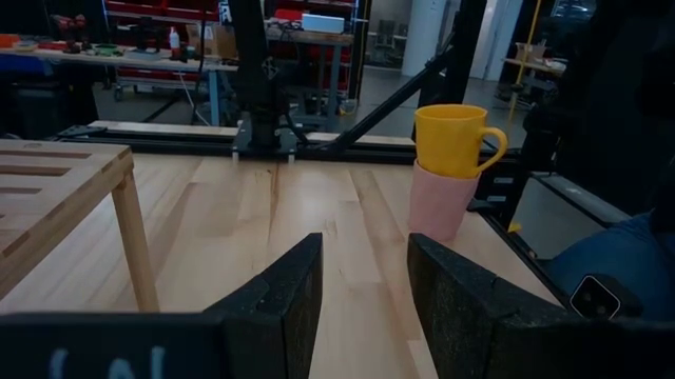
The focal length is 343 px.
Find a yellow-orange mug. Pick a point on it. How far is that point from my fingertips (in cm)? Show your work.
Where the fingertips would meet: pixel (371, 252), depth ~ 11.0 cm
Yellow-orange mug: pixel (452, 139), depth ~ 41.5 cm
Forward = object depth - fingertip depth = 41.5 - 11.0 = 30.5 cm
Right of the fingertips ~ 12.6 cm
Down from the fingertips ~ -8.4 cm
Straight-line distance = sqrt(forward**2 + right**2 + down**2) = sqrt(30.5**2 + 12.6**2 + (-8.4)**2) = 34.1 cm
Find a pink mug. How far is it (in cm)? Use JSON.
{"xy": [439, 203], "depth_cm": 45.2}
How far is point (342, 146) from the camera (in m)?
0.703
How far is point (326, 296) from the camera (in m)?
0.364
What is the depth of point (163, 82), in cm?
349.5
